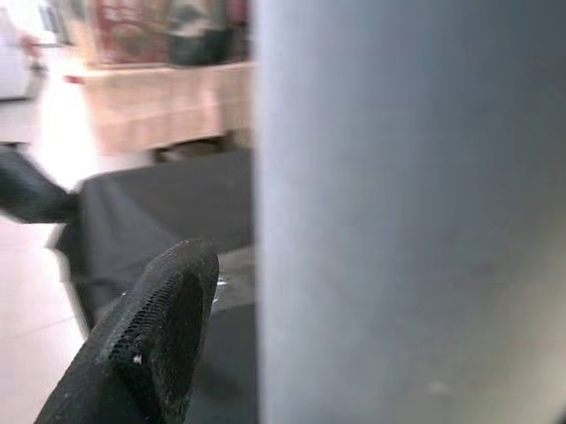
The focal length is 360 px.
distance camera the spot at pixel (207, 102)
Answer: About 88.4 cm.
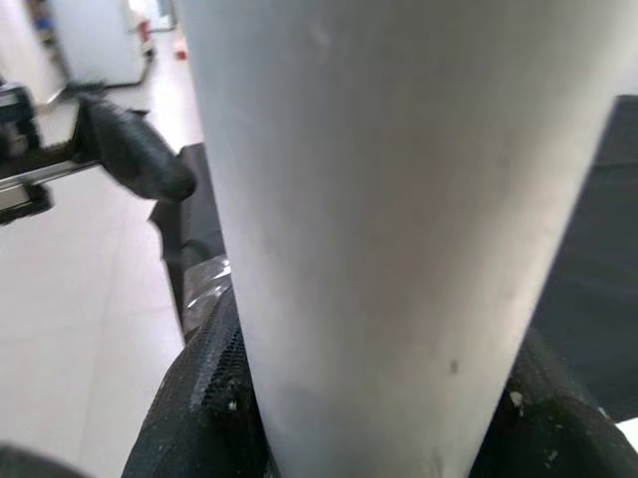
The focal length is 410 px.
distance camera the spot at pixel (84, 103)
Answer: About 17.2 cm.
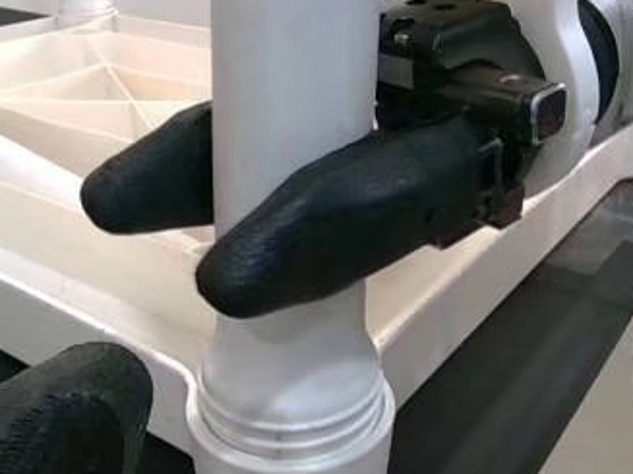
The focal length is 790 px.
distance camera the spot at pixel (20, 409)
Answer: About 7.8 cm.
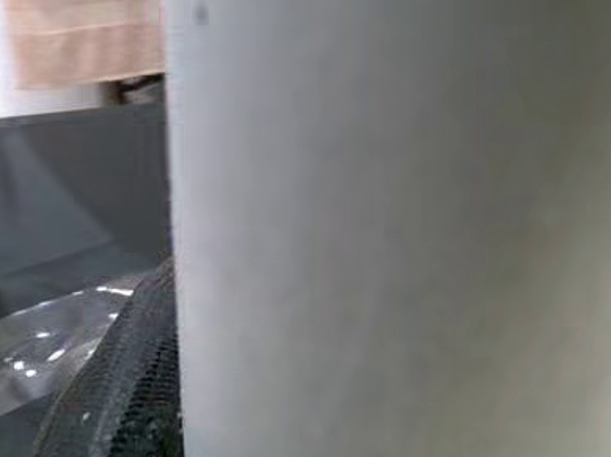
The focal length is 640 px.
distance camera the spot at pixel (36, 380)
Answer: About 24.9 cm.
